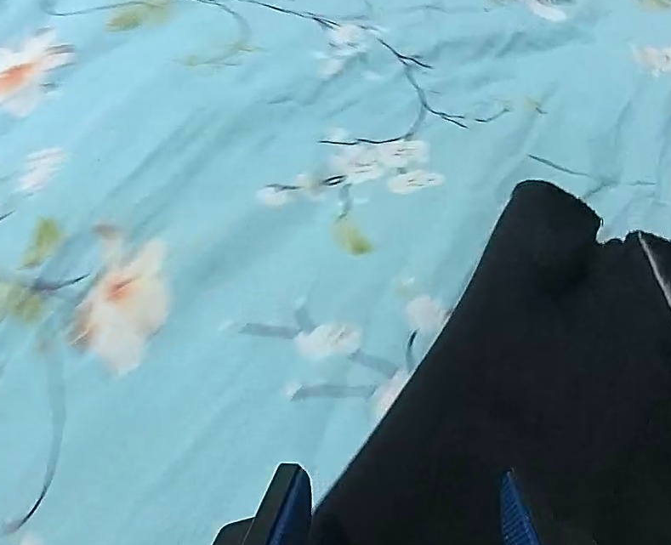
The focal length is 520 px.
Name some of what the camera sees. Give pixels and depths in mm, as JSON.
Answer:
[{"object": "light blue floral sheet", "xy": [178, 180], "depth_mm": 258}, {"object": "dark pants", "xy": [501, 452], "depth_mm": 159}]

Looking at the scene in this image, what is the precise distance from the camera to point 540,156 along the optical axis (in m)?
0.254

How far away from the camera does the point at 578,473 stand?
6.11 inches

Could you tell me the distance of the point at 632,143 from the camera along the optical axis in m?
0.258

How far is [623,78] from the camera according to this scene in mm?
296

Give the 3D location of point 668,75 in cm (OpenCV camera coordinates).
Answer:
(22.3, -14.7, 29.3)

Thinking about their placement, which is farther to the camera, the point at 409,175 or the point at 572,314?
the point at 409,175

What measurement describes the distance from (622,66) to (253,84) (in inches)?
9.67

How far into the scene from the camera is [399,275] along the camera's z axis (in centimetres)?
21.6

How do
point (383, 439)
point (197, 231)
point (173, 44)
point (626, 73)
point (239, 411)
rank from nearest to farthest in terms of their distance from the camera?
point (383, 439) → point (239, 411) → point (197, 231) → point (626, 73) → point (173, 44)

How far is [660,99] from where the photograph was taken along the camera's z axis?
0.916 feet

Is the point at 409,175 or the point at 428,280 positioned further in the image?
the point at 409,175

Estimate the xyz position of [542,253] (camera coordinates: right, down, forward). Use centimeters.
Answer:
(7.9, -0.9, 19.1)

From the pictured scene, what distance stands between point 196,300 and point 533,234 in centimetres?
14.1

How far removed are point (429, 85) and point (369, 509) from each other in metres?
0.241

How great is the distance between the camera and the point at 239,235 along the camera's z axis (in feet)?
0.779

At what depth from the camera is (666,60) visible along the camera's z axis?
304mm

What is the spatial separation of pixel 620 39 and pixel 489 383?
316 millimetres
